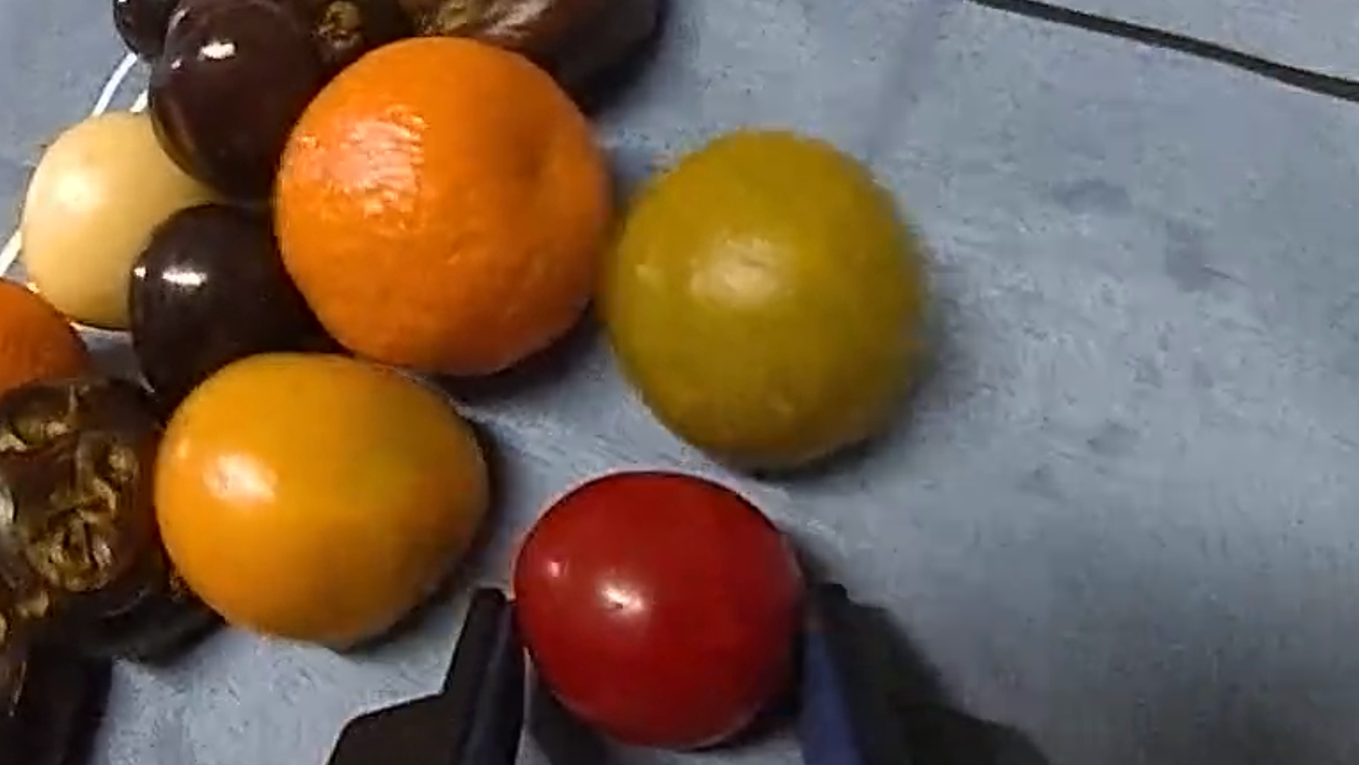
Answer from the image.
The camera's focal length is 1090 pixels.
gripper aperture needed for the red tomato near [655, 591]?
30 millimeters wide.
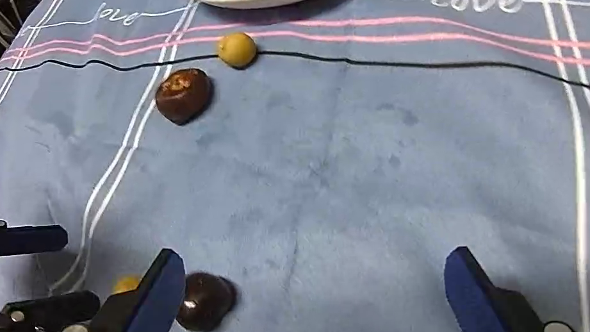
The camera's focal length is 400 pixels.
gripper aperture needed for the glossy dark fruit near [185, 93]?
43 millimeters wide.
